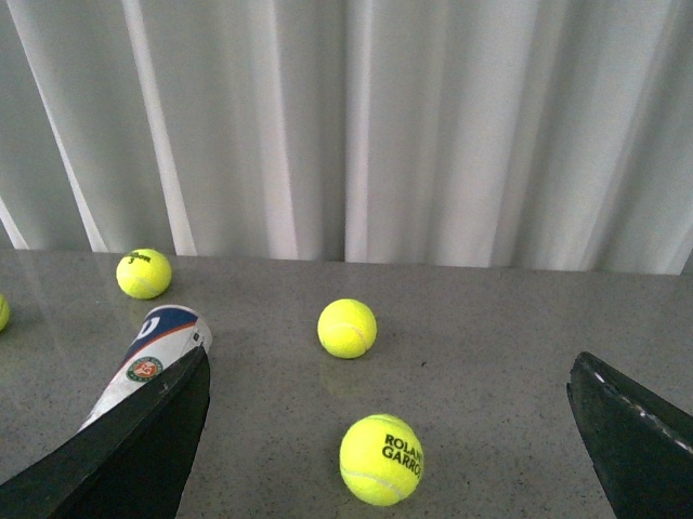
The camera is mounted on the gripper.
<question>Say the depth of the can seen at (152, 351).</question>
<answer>Around 16 inches.</answer>
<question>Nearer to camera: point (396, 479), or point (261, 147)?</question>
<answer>Point (396, 479) is closest.</answer>
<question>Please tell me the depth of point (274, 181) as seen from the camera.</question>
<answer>It's roughly 25 inches from the lens.</answer>
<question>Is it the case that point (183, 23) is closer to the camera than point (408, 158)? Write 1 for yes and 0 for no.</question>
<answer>1</answer>
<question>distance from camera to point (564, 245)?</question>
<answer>Roughly 26 inches.</answer>
